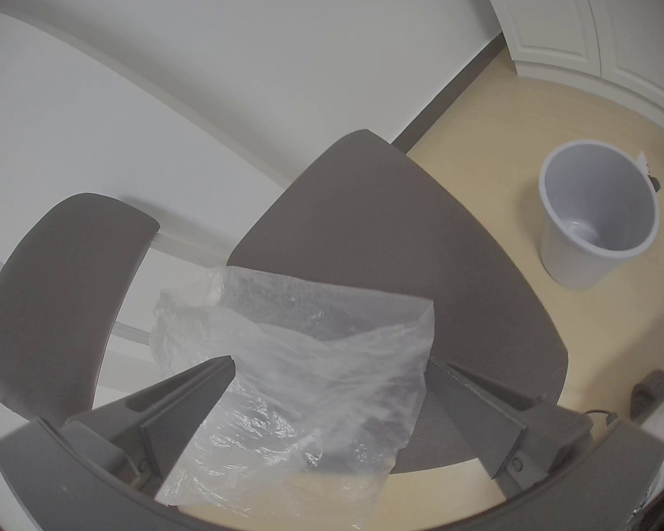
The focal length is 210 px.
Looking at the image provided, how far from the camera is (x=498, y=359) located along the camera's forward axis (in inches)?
3.54

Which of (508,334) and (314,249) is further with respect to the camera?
(314,249)

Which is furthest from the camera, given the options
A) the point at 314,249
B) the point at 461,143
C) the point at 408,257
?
the point at 461,143

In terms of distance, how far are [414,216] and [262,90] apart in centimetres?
63.9

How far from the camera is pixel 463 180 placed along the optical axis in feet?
1.96

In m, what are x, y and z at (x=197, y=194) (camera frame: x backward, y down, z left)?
(-0.372, -0.143, 0.275)

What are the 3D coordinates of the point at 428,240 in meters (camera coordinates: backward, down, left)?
(-0.148, -0.018, -0.071)

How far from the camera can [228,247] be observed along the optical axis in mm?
473

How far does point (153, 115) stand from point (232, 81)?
1.069ft

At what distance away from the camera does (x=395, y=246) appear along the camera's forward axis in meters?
0.16

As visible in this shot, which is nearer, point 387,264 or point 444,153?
point 387,264

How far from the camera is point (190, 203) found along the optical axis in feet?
1.24

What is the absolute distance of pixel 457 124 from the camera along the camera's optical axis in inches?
26.91

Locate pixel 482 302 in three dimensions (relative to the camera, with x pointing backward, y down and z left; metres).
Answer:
(-0.109, 0.022, -0.088)

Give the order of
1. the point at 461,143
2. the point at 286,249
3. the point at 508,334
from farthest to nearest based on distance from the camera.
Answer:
the point at 461,143 > the point at 286,249 > the point at 508,334

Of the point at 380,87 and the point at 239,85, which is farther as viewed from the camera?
the point at 380,87

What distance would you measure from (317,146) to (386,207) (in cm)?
61.1

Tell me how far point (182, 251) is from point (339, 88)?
26.63 inches

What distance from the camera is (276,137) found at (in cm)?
59.7

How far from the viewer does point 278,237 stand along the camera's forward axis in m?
0.29

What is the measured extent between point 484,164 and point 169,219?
900 millimetres

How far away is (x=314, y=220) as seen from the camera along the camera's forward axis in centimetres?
24.9

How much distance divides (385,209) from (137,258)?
0.40 m
